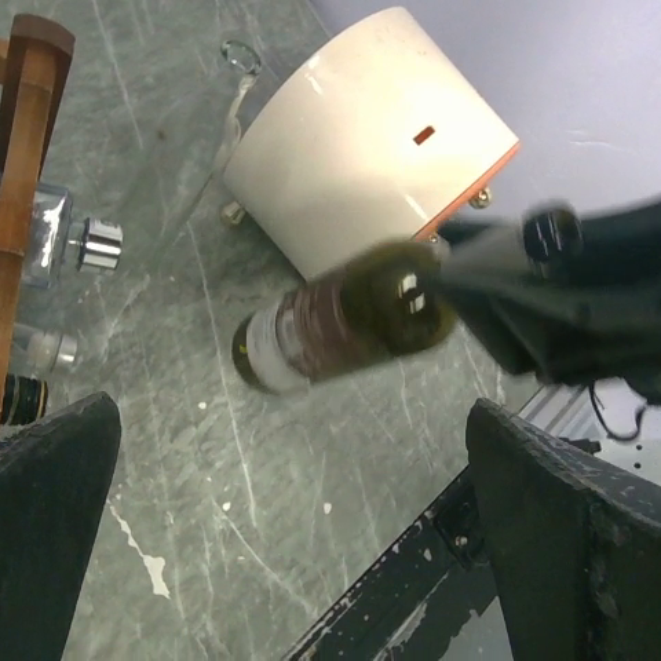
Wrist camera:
Q1. Give the wine bottle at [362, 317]'s coordinates in the camera frame, in inches, with axes x right, y down, z forward.
A1. (1.1, -0.4, 14.1)

